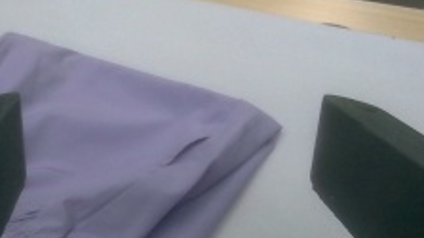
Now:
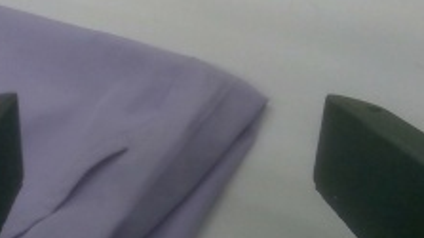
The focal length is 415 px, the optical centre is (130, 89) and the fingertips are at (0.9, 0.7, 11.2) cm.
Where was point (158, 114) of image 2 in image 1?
[222, 124]
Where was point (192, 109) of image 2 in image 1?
[243, 121]
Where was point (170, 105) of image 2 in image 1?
[230, 119]
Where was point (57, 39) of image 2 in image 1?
[158, 84]
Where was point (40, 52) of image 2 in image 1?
[146, 90]
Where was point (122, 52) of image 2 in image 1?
[199, 94]
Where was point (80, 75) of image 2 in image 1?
[172, 104]
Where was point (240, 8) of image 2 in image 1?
[263, 83]
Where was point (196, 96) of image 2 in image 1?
[245, 116]
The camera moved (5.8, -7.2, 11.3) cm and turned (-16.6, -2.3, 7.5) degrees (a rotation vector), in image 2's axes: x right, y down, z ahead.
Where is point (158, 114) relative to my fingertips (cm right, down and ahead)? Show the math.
In image 1: (222, 124)
Lens distortion: small
Without the rotation = (222, 124) rotated by (16.6, 2.3, -7.5) degrees = (238, -11)
Parallax in y = -11 - 114 = -125 px
Pixels from centre = -11 - 89 = -100 px
Depth = (focal length * move down - pixels from centre * move ahead) / parallax = (415 * (-7.2) - (-100) * 11.3) / (-125) = (-2988 - (-1130)) / (-125) = -1858 / (-125) = 14.9 cm
Right of the camera = (x - centre x) * depth / focal length = (158 - 130) * 14.9 / 415 = 1.0 cm
Down from the camera = (y - centre y) * depth / focal length = (114 - 89) * 14.9 / 415 = 0.9 cm
Offset = (right, down, depth) - fingertips = (1.0, 0.9, 14.9) - (0.9, 0.7, 11.2) = (0.1, 0.2, 3.7) cm
Between the fingers? no
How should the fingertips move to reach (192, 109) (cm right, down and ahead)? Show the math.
In image 1: (243, 121)
Lens distortion: small
Without the rotation = (243, 121) rotated by (16.6, 2.3, -7.5) degrees = (260, -18)
Parallax in y = -18 - 109 = -127 px
Pixels from centre = -18 - 89 = -107 px
Depth = (focal length * move down - pixels from centre * move ahead) / parallax = (415 * (-7.2) - (-107) * 11.3) / (-127) = (-2988 - (-1209.1)) / (-127) = -1778.9 / (-127) = 14.0 cm
Right of the camera = (x - centre x) * depth / focal length = (192 - 130) * 14.0 / 415 = 2.1 cm
Down from the camera = (y - centre y) * depth / focal length = (109 - 89) * 14.0 / 415 = 0.7 cm
Offset = (right, down, depth) - fingertips = (2.1, 0.7, 14.0) - (0.9, 0.7, 11.2) = (1.2, 0.0, 2.8) cm
Between the fingers? no
